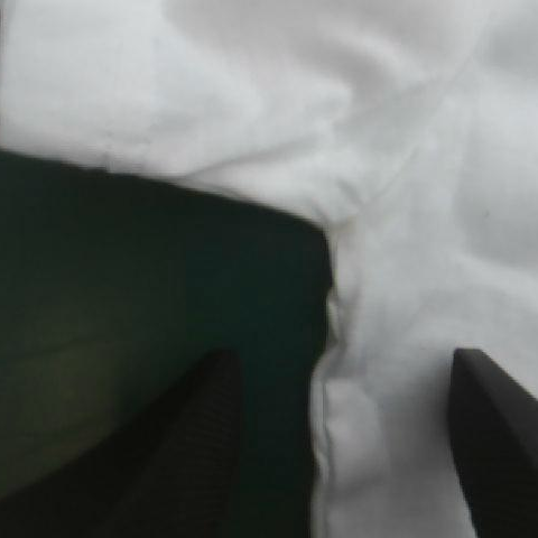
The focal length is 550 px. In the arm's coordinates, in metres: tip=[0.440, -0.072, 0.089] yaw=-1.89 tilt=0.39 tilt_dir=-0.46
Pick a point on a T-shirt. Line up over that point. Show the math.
T-shirt: pixel (495, 157)
Going straight down, the gripper lands at: (349, 385)
Gap right in the image ≈ 0.034 m
Gap up in the image ≈ 0.049 m
Image right, in the arm's axes = (cos(yaw), sin(yaw)) = (cos(-1.89), sin(-1.89)) = (-0.314, -0.949)
Image up, in the arm's axes = (-sin(yaw), cos(yaw)) = (0.949, -0.314)
Move = gap right × image right + gap up × image up = 0.034 × (-0.314, -0.949) + 0.049 × (0.949, -0.314) = (0.036, -0.048) m
Target = tip + move = (0.440, -0.072) + (0.036, -0.048) = (0.476, -0.120) m
Length of the move = √(0.036² + (-0.048)²) = 0.060 m
Lined up to begin with (within 0.02 m)? 0.060 ≥ 0.02, so no
